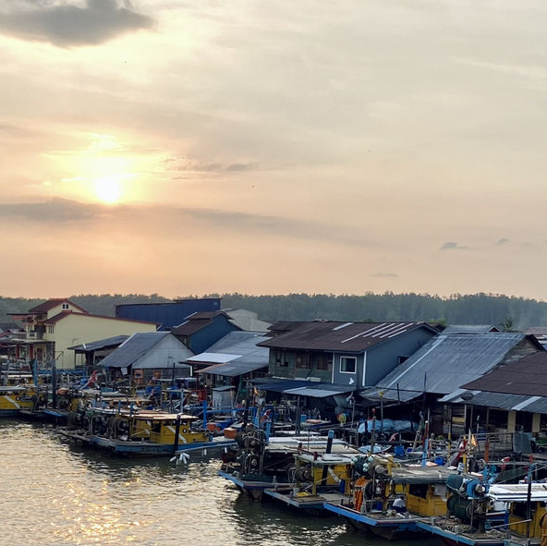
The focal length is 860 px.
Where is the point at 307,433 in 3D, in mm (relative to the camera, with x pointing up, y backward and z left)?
(-8058, -42771, -1690)

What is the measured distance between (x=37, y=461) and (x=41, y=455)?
2290 millimetres

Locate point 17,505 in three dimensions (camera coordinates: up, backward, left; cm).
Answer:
(-983, -3603, 1082)

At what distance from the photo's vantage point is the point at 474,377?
48.4 meters

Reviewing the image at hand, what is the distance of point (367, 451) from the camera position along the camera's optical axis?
36.4 m

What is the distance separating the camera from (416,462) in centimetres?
3723

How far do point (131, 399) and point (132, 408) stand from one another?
7821 mm

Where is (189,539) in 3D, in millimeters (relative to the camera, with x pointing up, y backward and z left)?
(-9844, -31438, 3082)

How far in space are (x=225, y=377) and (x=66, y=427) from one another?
14921 mm

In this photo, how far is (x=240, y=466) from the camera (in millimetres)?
37587

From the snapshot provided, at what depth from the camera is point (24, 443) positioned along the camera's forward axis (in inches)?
2087

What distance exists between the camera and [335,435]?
4954 cm

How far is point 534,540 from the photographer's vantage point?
27.3m

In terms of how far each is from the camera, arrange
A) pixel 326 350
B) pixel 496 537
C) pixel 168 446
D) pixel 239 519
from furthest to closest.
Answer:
pixel 326 350, pixel 168 446, pixel 239 519, pixel 496 537

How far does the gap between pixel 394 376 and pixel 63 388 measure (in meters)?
29.7

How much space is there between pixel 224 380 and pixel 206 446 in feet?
69.1

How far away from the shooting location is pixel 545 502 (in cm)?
2757

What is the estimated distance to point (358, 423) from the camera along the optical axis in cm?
5029

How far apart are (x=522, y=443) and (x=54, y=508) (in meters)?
20.4

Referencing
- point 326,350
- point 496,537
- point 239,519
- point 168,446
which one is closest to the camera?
point 496,537

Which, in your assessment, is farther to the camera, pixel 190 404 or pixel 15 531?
pixel 190 404

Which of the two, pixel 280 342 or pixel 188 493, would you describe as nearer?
pixel 188 493
